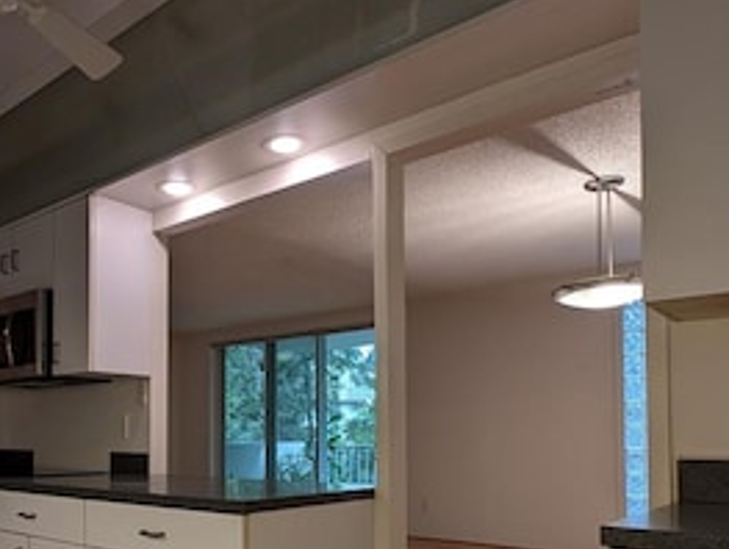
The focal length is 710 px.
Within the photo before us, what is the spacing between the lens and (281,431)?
748 cm

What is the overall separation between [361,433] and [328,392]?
59 centimetres

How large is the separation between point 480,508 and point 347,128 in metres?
4.76

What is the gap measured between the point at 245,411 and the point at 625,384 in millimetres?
3955

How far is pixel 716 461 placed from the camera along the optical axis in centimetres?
168

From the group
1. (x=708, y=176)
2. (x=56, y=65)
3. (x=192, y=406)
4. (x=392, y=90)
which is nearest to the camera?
(x=708, y=176)

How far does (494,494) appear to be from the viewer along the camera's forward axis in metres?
6.29

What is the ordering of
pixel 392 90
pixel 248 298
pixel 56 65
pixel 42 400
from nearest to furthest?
pixel 392 90
pixel 56 65
pixel 42 400
pixel 248 298

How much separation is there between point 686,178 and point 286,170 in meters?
1.48

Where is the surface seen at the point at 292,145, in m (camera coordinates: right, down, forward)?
(-0.27, -0.42, 2.60)

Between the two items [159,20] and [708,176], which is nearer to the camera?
[708,176]

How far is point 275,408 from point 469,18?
612 centimetres

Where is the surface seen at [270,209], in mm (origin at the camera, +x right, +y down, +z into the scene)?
(-568, -335, 4174)

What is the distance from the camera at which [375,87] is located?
2.21 meters

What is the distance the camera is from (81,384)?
11.2 ft

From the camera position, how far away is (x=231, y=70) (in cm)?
246

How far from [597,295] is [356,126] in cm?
223

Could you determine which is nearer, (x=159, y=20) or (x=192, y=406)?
(x=159, y=20)

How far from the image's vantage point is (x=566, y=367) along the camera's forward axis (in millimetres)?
6230

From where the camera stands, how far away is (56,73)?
276 centimetres

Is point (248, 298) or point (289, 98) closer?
point (289, 98)

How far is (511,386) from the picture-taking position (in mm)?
6443

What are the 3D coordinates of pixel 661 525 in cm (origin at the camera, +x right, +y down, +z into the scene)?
(51, 45, 128)
